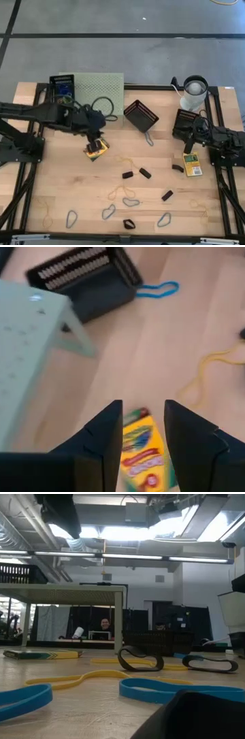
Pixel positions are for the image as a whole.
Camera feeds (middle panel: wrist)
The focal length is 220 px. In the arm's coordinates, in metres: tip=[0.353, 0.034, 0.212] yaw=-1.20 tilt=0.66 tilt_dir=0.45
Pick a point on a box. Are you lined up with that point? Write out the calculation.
Box: pixel (141, 447)
Spot straight below the gripper: (140, 429)
Gap right in the picture ~ 0.001 m
Gap up in the picture ~ -0.023 m
Picture right, in the arm's axes = (cos(yaw), sin(yaw)) = (cos(-1.20), sin(-1.20)) = (0.362, -0.932)
Picture up, in the arm's axes = (-sin(yaw), cos(yaw)) = (0.932, 0.362)
Move = gap right * picture right + gap up * picture up = 0.001 * (0.362, -0.932) + (-0.023) * (0.932, 0.362) = (-0.021, -0.009) m
Goal = tip + move = (0.353, 0.034) + (-0.021, -0.009) = (0.332, 0.025) m
Length of the move = sqrt((-0.021)**2 + (-0.009)**2) = 0.023 m
Lined up (within 0.02 m)? 0.023 >= 0.02, so no
